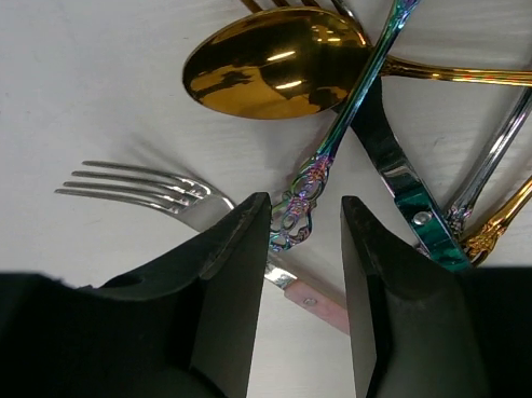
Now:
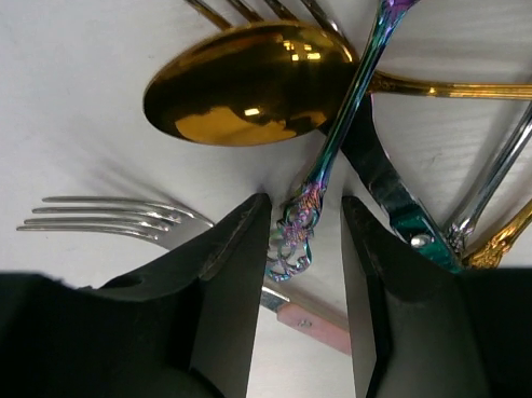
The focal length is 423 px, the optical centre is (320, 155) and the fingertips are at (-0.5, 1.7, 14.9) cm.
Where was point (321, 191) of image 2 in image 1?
[328, 163]
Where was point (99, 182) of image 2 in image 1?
[128, 156]
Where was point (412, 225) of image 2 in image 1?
[415, 203]
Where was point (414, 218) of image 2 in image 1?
[417, 195]
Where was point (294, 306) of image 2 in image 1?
[300, 284]
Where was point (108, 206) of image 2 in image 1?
[137, 176]
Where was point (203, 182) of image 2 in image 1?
[222, 159]
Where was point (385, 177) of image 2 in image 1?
[392, 156]
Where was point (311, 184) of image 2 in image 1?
[319, 157]
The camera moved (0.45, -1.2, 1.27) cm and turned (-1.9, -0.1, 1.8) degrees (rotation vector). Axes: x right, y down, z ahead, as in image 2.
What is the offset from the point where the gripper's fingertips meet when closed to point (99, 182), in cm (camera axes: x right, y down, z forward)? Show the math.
In image 1: (128, 156)
Lens distortion: small
Corrected for the turn = (128, 156) rotated by (1.9, 0.1, -1.8) degrees = (129, 148)
Shift in y = 148 - 182 = -34 px
Pixels from centre = 148 - 155 = -7 px
Depth = (focal length * move down - pixels from centre * move ahead) / shift = (423 * (-1.2) - (-7) * 1.27) / (-34) = (-507.6 - (-8.89)) / (-34) = -498.71 / (-34) = 14.7 cm
Right of the camera = (x - centre x) * depth / focal length = (99 - 320) * 14.7 / 423 = -7.7 cm
Down from the camera = (y - centre y) * depth / focal length = (182 - 155) * 14.7 / 423 = 0.9 cm
Offset = (right, down, depth) - fingertips = (-7.7, 0.9, 14.7) - (-0.5, 1.7, 14.9) = (-7.2, -0.8, -0.2) cm
Between the fingers? no
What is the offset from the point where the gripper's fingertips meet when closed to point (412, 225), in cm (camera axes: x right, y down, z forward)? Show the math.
In image 1: (415, 203)
Lens distortion: small
Corrected for the turn = (415, 203) rotated by (1.9, 0.1, -1.8) degrees = (417, 186)
Shift in y = 186 - 225 = -39 px
Pixels from centre = 186 - 155 = 31 px
Depth = (focal length * move down - pixels from centre * move ahead) / shift = (423 * (-1.2) - 31 * 1.27) / (-39) = (-507.6 - 39.37) / (-39) = -546.97 / (-39) = 14.0 cm
Right of the camera = (x - centre x) * depth / focal length = (412 - 320) * 14.0 / 423 = 3.0 cm
Down from the camera = (y - centre y) * depth / focal length = (225 - 155) * 14.0 / 423 = 2.3 cm
Offset = (right, down, depth) - fingertips = (3.0, 2.3, 14.0) - (-0.5, 1.7, 14.9) = (3.5, 0.6, -0.9) cm
Between the fingers? maybe
